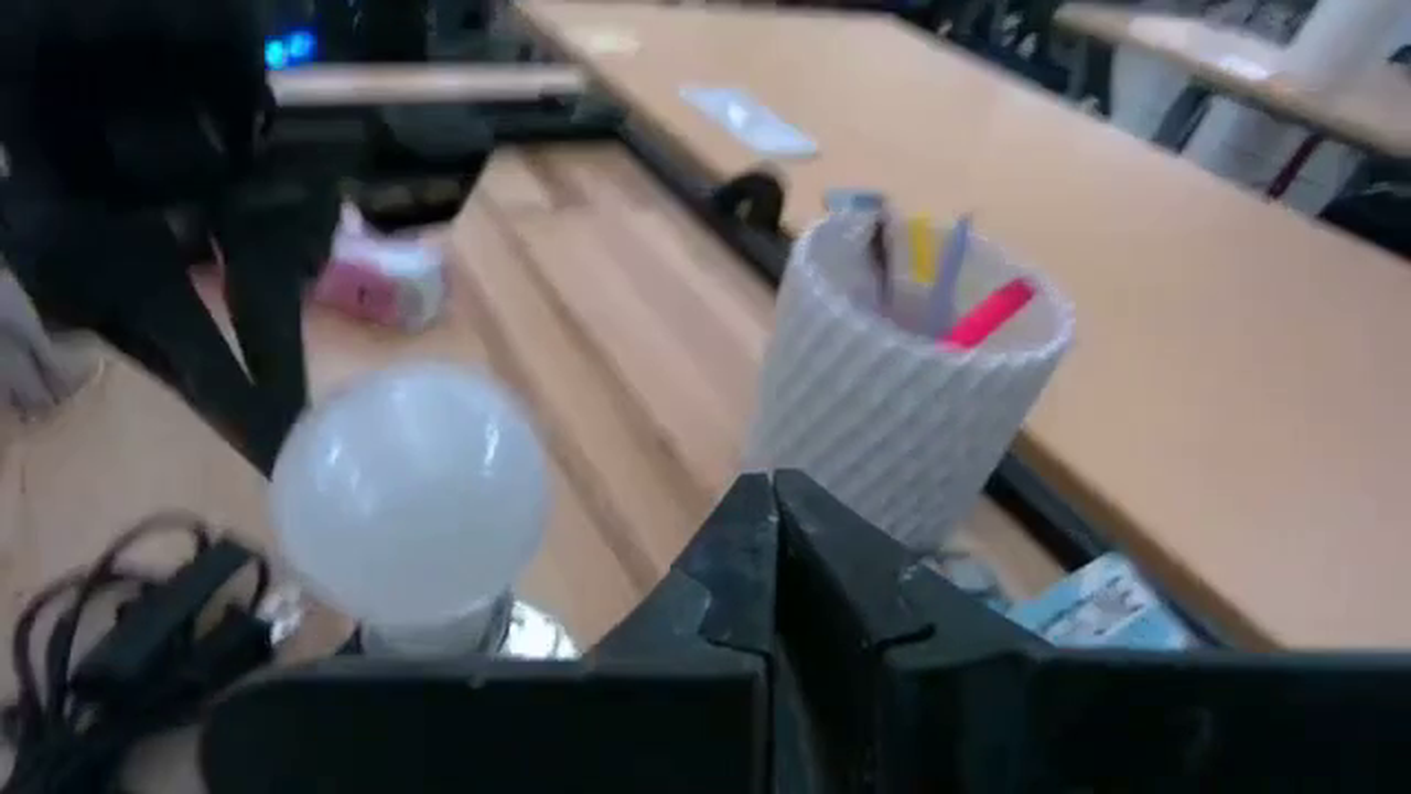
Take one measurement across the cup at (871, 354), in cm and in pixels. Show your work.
Physical span ≈ 10.6 cm
Edges: (776, 309), (1018, 426)
Span in the image = sqrt((1018 - 776)^2 + (426 - 309)^2) = 269 px
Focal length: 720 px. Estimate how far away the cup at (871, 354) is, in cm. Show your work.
Depth = focal length * physical span / span in the image = 720 * 10.6 / 269 = 28.4 cm
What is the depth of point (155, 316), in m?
0.17
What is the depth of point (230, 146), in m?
0.19
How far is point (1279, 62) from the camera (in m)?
1.79
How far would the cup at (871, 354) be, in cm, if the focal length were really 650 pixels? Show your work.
Depth = focal length * physical span / span in the image = 650 * 10.6 / 269 = 25.6 cm
